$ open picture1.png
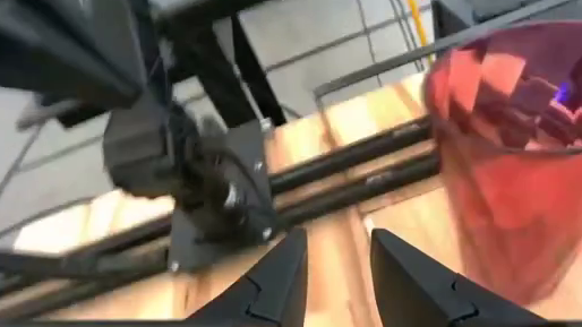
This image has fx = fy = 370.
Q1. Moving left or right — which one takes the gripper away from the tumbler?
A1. left

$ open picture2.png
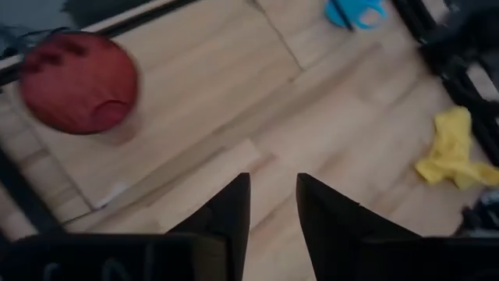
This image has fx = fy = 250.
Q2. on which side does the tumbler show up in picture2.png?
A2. left

